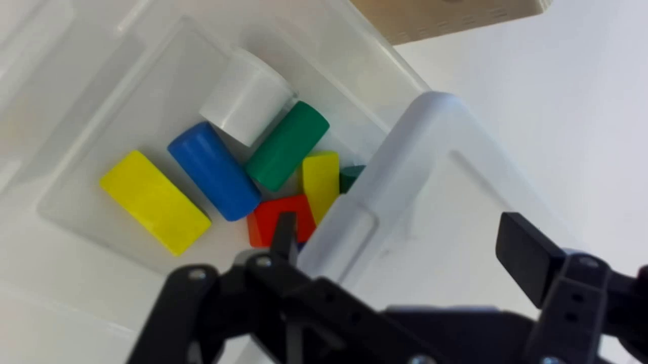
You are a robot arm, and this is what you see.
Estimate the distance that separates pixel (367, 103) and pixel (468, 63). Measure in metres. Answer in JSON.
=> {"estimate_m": 0.111}
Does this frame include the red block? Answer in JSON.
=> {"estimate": true}
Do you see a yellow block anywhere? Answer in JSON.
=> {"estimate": true}
